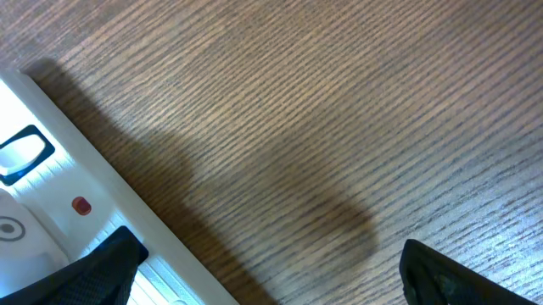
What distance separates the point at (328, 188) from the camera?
111 millimeters.
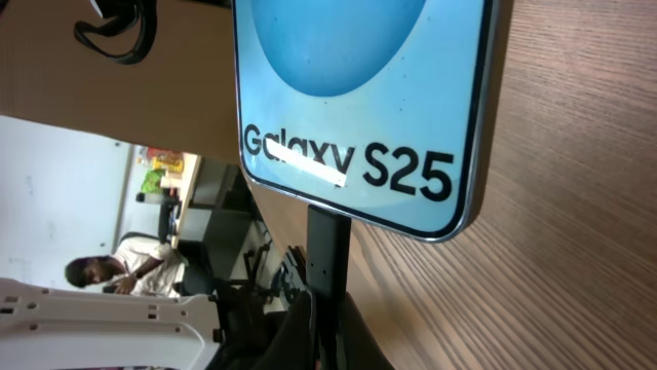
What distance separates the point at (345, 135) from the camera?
70 millimeters.
